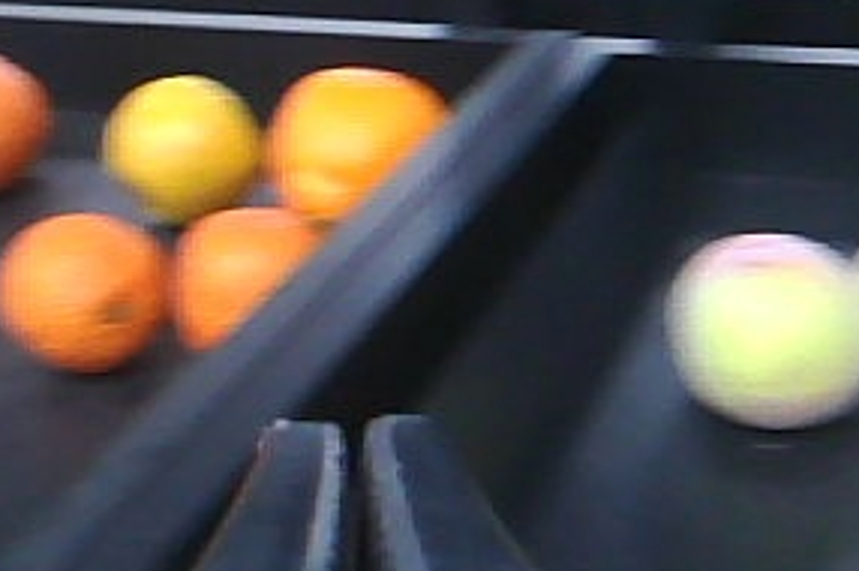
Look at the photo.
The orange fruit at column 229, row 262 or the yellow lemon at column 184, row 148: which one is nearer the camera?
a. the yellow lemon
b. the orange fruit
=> b.
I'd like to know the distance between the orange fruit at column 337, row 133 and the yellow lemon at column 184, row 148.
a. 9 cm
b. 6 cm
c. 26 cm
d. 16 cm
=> a.
